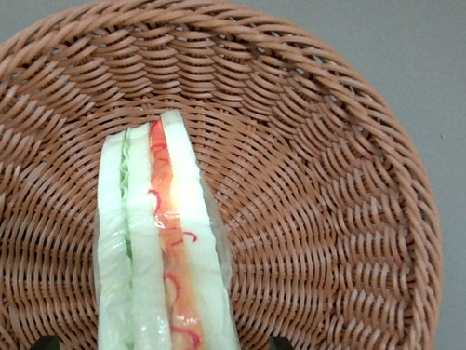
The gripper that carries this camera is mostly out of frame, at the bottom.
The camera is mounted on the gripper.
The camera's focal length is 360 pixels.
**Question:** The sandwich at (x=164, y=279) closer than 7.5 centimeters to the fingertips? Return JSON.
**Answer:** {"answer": true}

